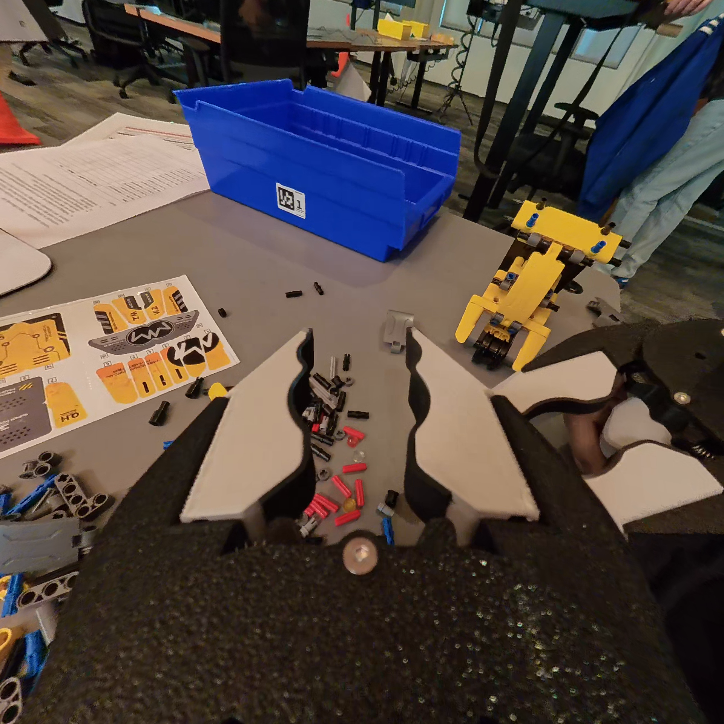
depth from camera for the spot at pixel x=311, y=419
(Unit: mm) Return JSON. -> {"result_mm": 214}
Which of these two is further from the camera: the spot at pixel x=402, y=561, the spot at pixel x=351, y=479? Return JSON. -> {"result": "spot at pixel x=351, y=479"}
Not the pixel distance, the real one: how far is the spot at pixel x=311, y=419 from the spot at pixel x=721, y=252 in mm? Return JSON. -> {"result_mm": 3966}
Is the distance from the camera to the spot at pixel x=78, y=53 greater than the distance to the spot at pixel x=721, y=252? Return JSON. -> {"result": true}
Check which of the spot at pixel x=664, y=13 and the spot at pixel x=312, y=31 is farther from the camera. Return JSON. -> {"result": "spot at pixel x=312, y=31"}
